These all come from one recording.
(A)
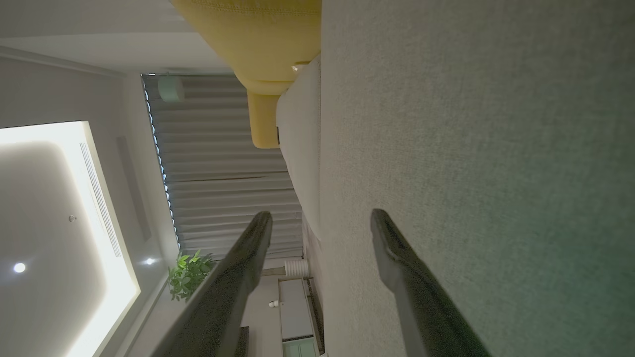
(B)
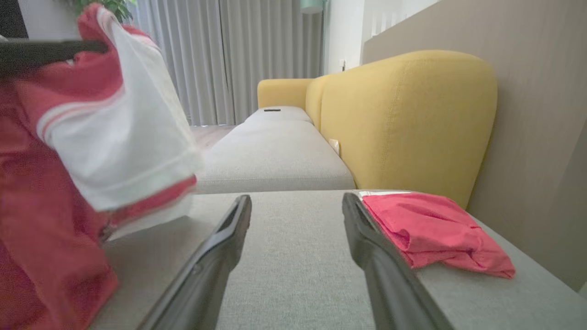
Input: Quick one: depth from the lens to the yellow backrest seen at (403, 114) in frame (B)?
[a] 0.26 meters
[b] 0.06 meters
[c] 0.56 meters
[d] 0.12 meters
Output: [c] 0.56 meters
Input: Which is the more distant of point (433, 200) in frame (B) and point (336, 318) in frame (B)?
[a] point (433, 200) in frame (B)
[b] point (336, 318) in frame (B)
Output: [a] point (433, 200) in frame (B)
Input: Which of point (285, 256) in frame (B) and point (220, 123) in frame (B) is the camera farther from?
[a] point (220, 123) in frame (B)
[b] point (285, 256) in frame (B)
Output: [a] point (220, 123) in frame (B)
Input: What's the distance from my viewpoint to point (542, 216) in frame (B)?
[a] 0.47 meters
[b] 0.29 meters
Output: [a] 0.47 meters
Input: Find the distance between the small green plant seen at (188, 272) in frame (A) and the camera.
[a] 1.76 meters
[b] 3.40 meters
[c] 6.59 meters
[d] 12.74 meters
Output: [b] 3.40 meters
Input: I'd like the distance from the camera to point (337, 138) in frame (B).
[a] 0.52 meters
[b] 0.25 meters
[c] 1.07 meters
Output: [c] 1.07 meters
